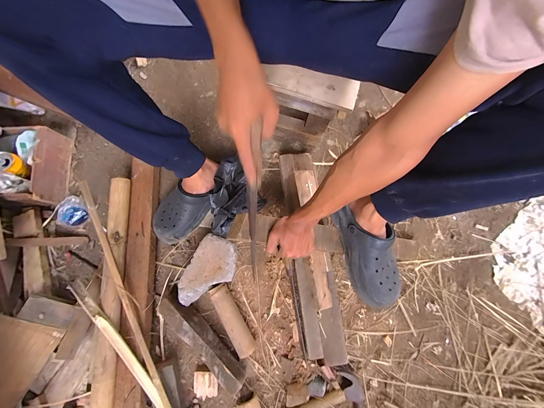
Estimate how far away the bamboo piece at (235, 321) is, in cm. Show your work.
Opposite edges: (215, 287), (250, 355)
Physical size ≈ 19.6 cm
Size in pixels = √((250 − 215)² + (355 − 287)²) = 76 px
Focal length ≈ 240 px
Distance = focal length × physical size ÷ size in pixels = 240 × 19.6 ÷ 76 = 61.9 cm
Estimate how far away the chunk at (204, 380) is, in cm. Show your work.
Opposite edges: (203, 364), (203, 400)
Physical size ≈ 9.1 cm
Size in pixels = 400 − 364 = 36 px
Distance = focal length × physical size ÷ size in pixels = 240 × 9.1 ÷ 36 = 60.7 cm
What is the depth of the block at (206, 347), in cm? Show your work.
Opposite edges: (163, 298), (240, 389)
Physical size ≈ 29.9 cm
Size in pixels = √((240 − 163)² + (389 − 298)²) = 119 px
Distance = focal length × physical size ÷ size in pixels = 240 × 29.9 ÷ 119 = 60.3 cm
